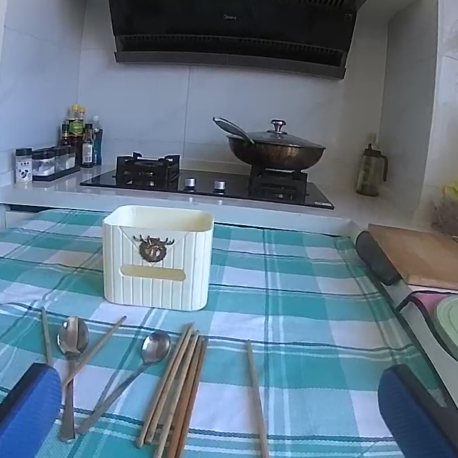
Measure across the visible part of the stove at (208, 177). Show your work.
Physical size ≈ 69.6 cm
Endpoints: (116, 169), (318, 188)
Size in the image = √((318 - 116)² + (188 - 169)²) = 203 px
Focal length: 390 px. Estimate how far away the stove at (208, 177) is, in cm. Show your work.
Distance from the camera = focal length × physical size / size in the image = 390 × 69.6 / 203 = 133.7 cm
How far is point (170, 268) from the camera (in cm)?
54.9
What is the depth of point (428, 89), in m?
0.944
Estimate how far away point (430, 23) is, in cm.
87.9
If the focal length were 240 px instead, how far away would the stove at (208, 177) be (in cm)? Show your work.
Distance from the camera = focal length × physical size / size in the image = 240 × 69.6 / 203 = 82.3 cm
